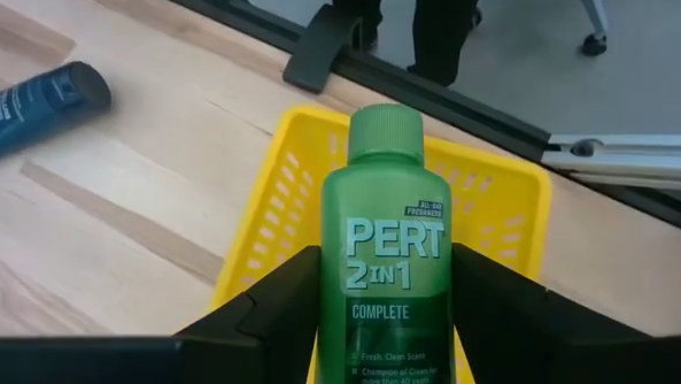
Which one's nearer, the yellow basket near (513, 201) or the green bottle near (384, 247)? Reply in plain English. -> The closer one is the green bottle.
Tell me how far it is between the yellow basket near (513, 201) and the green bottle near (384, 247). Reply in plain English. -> Roughly 10.3 centimeters in a straight line.
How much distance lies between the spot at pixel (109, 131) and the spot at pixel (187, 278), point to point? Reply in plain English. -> ~10.8 centimeters
